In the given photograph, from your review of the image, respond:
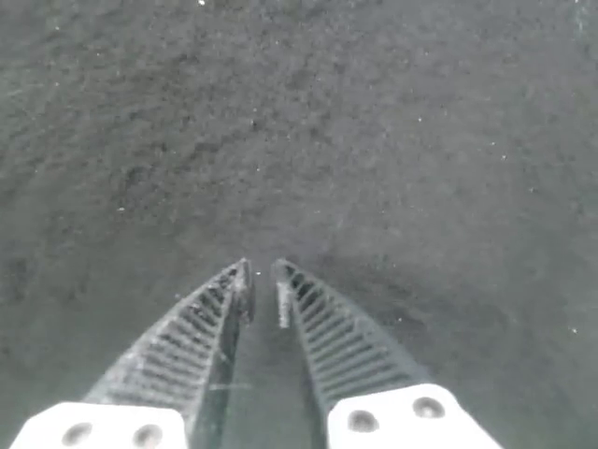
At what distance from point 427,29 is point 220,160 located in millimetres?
84

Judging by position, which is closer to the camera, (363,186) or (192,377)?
(192,377)

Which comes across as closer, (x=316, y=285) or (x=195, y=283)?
(x=316, y=285)

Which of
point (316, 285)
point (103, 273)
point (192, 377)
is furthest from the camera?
point (103, 273)

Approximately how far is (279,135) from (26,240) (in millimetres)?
88

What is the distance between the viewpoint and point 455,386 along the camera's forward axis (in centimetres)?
13.6

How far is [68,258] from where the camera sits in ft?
0.447

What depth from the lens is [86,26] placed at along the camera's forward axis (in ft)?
0.471

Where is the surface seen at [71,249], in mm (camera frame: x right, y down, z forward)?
(-71, 10, 137)

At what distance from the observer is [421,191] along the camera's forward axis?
142 mm

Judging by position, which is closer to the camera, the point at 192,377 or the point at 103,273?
the point at 192,377

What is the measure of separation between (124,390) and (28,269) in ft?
0.251

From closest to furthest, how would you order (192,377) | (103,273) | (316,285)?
(192,377)
(316,285)
(103,273)

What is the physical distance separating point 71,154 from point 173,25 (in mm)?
55

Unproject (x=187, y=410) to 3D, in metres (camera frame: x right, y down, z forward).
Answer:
(-0.019, 0.035, 0.078)

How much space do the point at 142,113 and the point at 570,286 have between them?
15.3 cm

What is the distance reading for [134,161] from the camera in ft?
0.458

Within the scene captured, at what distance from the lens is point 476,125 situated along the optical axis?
14.5 centimetres

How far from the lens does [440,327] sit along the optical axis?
0.138m

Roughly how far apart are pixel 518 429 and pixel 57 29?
200 millimetres

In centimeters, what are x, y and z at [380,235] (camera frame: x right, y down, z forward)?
(2.9, 0.6, 14.0)

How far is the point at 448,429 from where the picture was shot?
0.072 meters

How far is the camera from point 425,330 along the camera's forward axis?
13.7 cm
